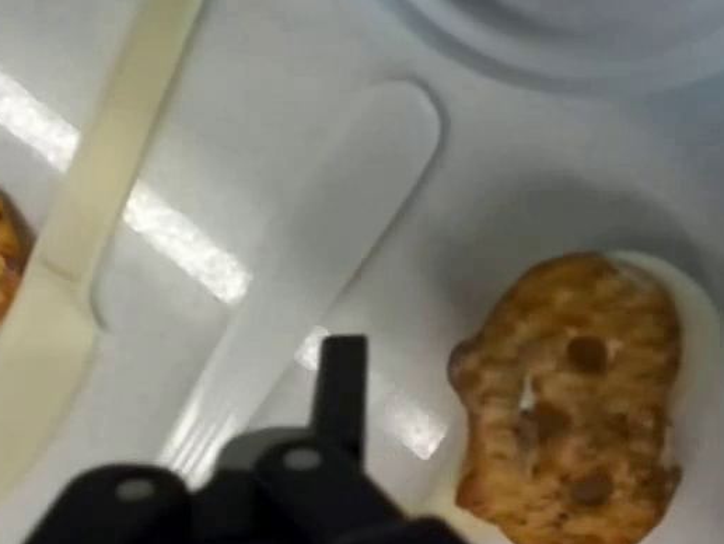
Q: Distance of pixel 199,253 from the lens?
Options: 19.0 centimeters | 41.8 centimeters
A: 19.0 centimeters
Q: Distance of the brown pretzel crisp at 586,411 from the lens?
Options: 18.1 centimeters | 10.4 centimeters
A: 18.1 centimeters
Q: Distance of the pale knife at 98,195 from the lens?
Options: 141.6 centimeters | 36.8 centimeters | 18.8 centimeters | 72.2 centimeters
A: 18.8 centimeters
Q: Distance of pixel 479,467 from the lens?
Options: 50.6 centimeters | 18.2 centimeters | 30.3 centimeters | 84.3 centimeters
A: 18.2 centimeters
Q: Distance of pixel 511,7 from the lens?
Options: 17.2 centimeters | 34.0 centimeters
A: 17.2 centimeters
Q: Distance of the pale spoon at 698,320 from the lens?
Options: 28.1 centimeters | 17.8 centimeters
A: 17.8 centimeters
